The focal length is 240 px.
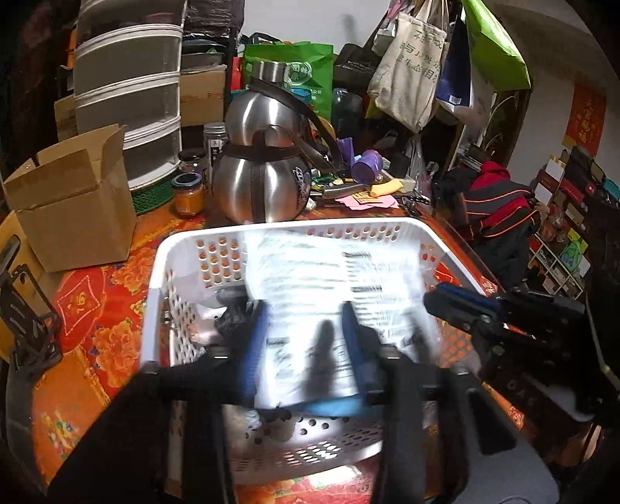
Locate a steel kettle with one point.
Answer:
(264, 182)

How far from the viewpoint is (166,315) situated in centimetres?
16.0

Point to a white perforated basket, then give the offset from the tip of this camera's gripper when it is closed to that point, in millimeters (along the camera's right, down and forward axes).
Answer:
(163,268), offset (-117, -16, 43)

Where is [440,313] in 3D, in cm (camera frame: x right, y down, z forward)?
(9.3, 4.7, 13.9)

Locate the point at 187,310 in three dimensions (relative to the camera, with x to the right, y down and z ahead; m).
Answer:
(-0.123, 0.069, 0.224)

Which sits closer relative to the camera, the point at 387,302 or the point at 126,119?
the point at 387,302

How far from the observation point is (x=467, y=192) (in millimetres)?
685

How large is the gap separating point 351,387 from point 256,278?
0.291 ft

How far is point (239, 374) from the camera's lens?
0.074m

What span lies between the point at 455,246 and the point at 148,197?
690 mm

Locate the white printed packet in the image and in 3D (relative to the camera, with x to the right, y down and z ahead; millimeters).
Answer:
[322,279], at (12, 23, 156)

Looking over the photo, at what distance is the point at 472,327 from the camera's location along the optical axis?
0.111m

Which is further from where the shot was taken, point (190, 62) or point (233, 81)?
point (233, 81)

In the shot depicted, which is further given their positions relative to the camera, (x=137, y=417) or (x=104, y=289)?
(x=104, y=289)

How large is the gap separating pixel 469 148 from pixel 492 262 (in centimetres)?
166.8

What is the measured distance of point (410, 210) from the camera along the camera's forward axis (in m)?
0.546

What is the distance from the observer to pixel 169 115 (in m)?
0.368

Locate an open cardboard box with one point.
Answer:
[74, 202]

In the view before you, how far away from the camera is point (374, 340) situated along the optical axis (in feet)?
0.300

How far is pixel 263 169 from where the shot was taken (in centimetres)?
32.0

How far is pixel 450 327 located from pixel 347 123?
1008 millimetres
